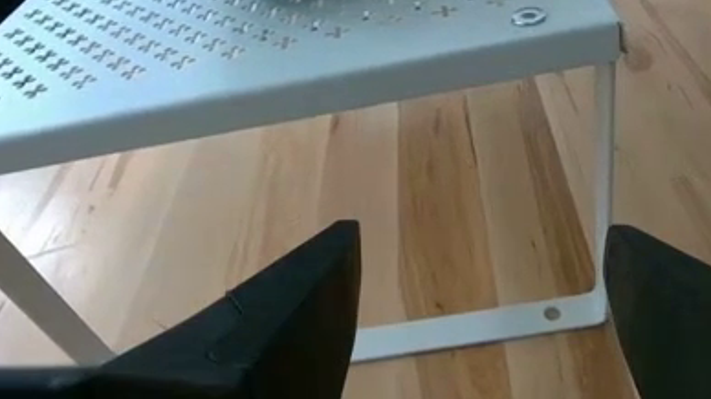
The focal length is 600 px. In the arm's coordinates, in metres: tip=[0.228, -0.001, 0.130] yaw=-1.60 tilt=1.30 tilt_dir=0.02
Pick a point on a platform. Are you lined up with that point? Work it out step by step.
Platform: pixel (482, 321)
Going straight down, the gripper lands: below the picture
Gap right in the picture ≈ -0.016 m
Gap up in the picture ≈ 0.084 m
Picture right, in the arm's axes = (cos(yaw), sin(yaw)) = (cos(-1.60), sin(-1.60)) = (-0.029, -1.000)
Picture up, in the arm's axes = (-sin(yaw), cos(yaw)) = (1.000, -0.029)
Move = gap right · picture right + gap up · picture up = -0.016 · (-0.029, -1.000) + 0.084 · (1.000, -0.029) = (0.084, 0.014) m
Goal = tip + move = (0.228, -0.001) + (0.084, 0.014) = (0.312, 0.013) m
Length of the move = √(0.084² + 0.014²) = 0.085 m
Lined up (within 0.02 m)? 0.085 ≥ 0.02, so no
